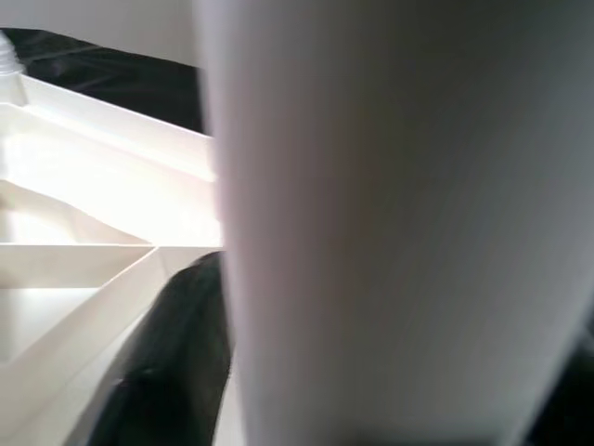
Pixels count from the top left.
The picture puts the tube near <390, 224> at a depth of 0.056 meters.
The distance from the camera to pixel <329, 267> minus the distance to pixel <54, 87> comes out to -0.236 meters.
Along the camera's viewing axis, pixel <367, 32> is 0.048 meters out.
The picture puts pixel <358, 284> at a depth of 0.062 meters.
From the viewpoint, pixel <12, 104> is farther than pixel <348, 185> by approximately 0.225 meters.
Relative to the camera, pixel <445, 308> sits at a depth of 0.061 meters.
